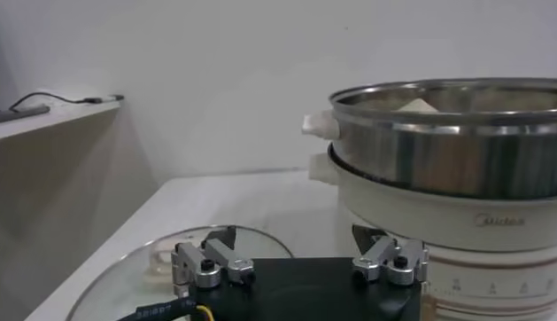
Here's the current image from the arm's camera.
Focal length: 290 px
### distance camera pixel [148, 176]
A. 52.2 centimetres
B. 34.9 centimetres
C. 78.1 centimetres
C. 78.1 centimetres

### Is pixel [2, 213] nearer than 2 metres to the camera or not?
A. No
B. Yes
B. Yes

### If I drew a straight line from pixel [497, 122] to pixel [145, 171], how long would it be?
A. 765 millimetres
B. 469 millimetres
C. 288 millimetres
A. 765 millimetres

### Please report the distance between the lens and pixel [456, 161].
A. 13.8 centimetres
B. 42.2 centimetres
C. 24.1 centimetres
C. 24.1 centimetres

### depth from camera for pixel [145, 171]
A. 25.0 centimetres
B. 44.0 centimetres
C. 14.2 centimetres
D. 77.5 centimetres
D. 77.5 centimetres

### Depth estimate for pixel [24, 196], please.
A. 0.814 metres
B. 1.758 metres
A. 0.814 metres

